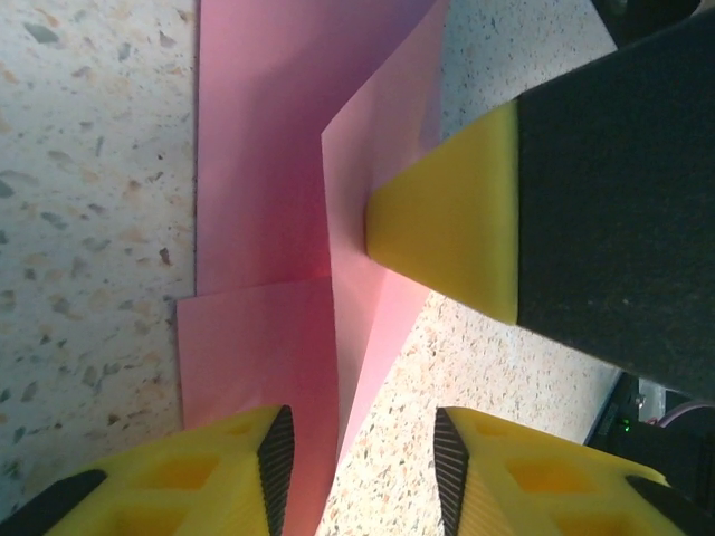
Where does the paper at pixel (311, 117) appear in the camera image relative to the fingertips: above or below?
above
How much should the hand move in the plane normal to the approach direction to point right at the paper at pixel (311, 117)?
1.5cm left, then 5.6cm up
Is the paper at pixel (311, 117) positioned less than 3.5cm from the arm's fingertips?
no
